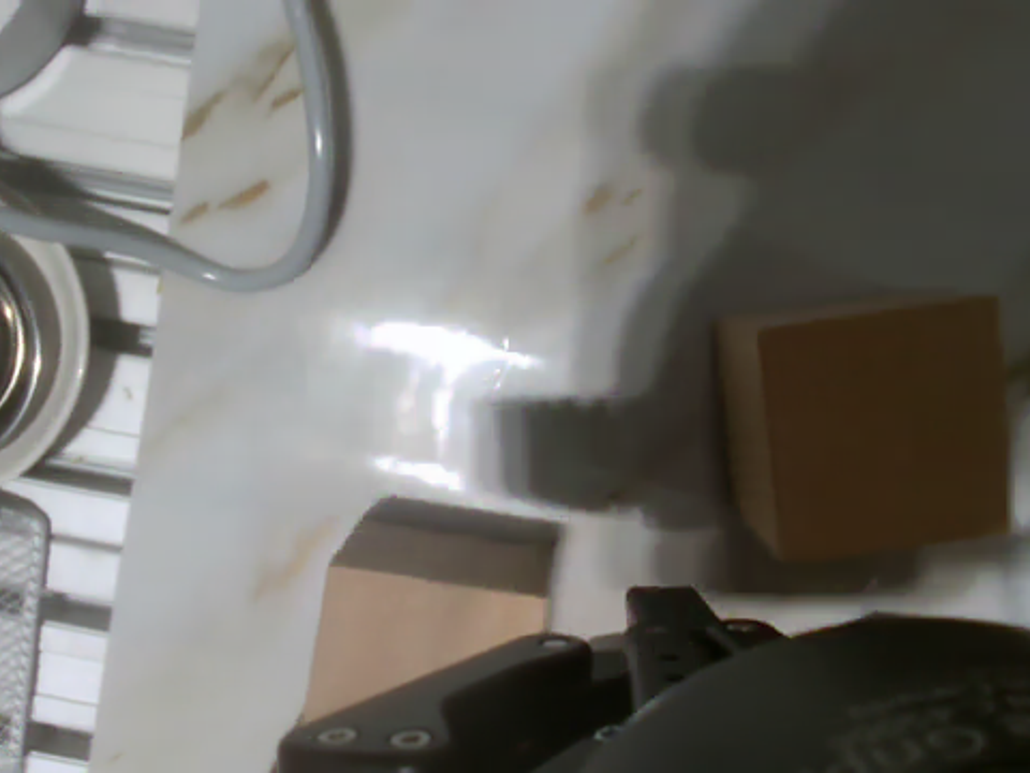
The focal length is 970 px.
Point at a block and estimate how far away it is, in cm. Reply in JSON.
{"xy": [861, 385], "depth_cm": 24.1}
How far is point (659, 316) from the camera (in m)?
0.300
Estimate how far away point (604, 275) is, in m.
0.299
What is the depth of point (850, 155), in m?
0.292
